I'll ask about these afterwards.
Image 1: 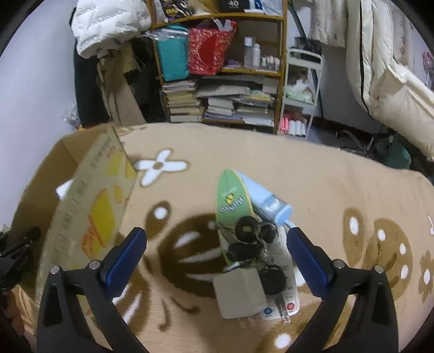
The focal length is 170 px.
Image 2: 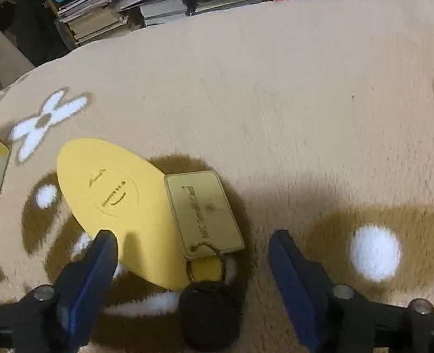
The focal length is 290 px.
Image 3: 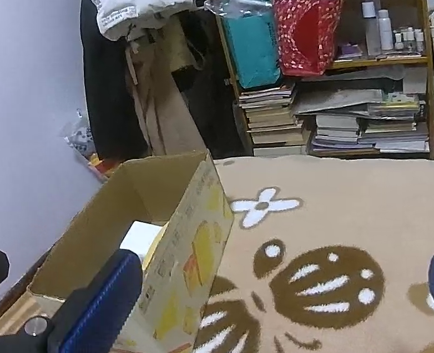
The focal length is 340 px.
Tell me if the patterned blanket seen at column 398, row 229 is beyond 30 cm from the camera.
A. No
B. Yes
B
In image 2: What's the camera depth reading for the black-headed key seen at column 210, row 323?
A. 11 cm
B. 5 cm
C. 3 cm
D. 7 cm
A
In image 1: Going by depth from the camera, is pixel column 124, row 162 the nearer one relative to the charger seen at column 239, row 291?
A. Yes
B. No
B
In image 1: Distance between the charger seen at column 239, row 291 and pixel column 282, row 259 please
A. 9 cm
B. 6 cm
B
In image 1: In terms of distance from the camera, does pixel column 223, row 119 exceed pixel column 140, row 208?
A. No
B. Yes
B
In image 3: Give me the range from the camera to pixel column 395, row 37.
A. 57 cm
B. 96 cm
B
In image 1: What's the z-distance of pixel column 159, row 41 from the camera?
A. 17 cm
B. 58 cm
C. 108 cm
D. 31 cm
B
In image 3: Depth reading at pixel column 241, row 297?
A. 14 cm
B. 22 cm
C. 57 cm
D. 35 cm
D
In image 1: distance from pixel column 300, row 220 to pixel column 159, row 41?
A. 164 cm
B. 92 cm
B
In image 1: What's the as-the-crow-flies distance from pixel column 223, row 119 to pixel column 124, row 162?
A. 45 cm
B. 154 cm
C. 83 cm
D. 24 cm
C
